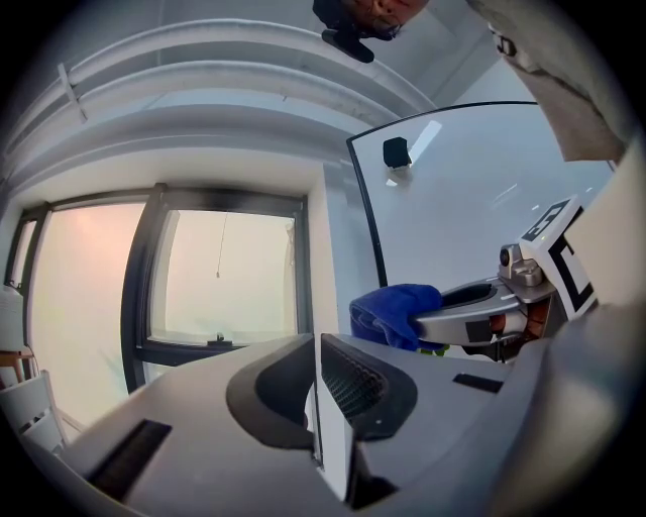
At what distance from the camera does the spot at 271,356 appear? I'd estimate 6.8 cm.
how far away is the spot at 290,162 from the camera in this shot Its depth is about 67.1 cm.
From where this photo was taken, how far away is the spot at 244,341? About 65.2 cm.
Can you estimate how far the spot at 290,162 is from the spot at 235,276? 63.8 cm or so.
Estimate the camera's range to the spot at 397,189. It's about 37.8 cm away.
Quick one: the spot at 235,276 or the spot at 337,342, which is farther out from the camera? I think the spot at 235,276.
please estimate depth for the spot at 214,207 Estimated at 72.7 cm.
